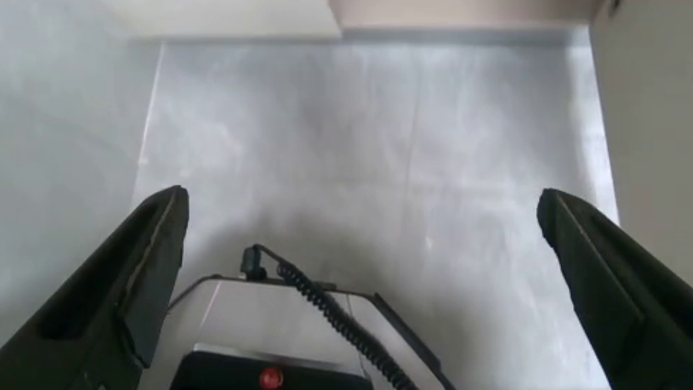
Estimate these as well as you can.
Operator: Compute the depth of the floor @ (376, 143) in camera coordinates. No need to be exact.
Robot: 33 in.
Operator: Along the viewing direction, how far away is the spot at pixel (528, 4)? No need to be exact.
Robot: Close to 26 in.
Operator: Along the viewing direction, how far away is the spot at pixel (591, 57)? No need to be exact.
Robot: 31 in from the camera.
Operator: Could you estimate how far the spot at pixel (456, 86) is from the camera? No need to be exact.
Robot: The spot at pixel (456, 86) sits about 33 in away.
